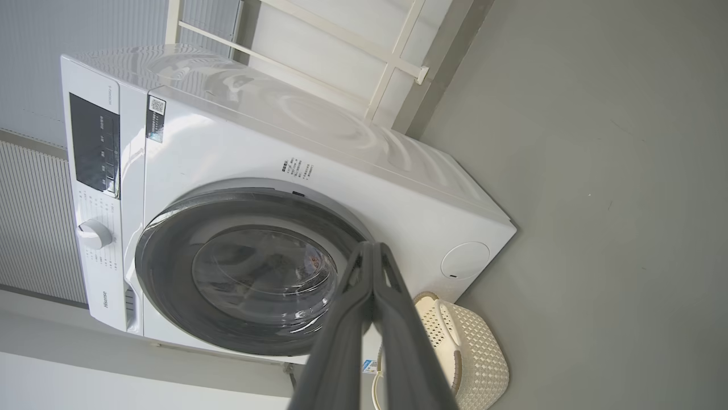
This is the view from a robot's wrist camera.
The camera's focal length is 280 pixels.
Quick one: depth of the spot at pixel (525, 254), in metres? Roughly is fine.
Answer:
~0.54 m
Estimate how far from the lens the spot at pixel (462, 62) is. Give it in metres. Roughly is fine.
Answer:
~1.05 m
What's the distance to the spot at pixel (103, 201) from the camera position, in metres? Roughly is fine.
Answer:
~0.46 m
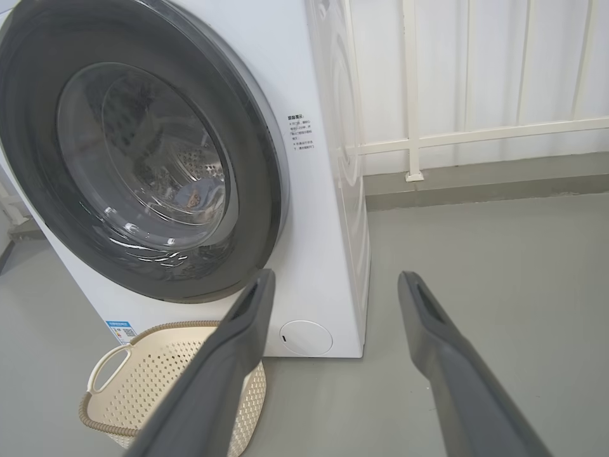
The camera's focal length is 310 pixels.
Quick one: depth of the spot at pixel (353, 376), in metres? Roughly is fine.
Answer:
~0.59 m
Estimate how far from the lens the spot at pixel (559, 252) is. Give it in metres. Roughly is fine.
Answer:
~0.77 m
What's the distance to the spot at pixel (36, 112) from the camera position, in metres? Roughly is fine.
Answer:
~0.48 m
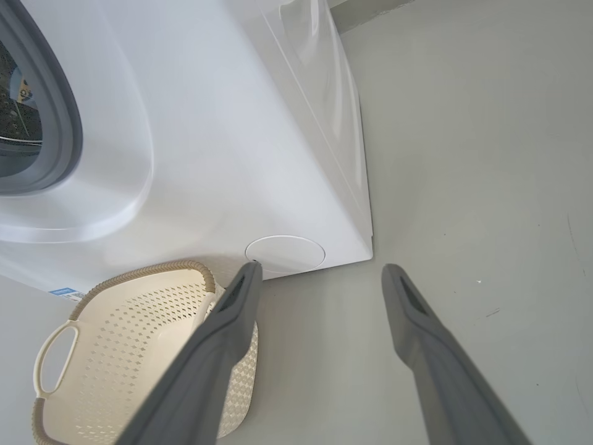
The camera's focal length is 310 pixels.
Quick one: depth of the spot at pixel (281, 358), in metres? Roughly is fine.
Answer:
~0.40 m
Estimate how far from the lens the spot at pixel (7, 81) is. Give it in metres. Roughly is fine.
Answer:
~0.36 m
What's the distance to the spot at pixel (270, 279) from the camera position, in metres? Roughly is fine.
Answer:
~0.46 m
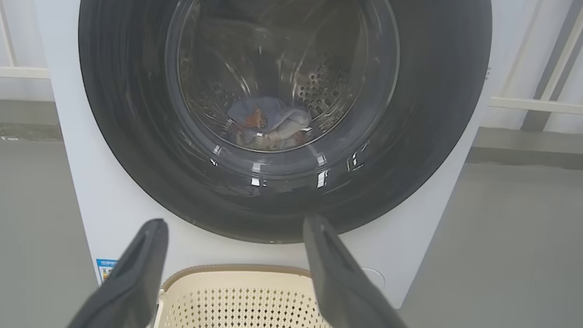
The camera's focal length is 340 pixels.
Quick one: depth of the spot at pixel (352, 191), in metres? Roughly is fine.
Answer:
~0.48 m
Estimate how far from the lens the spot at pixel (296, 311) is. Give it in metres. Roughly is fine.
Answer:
~0.59 m
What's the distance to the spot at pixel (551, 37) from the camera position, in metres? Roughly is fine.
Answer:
~1.36 m
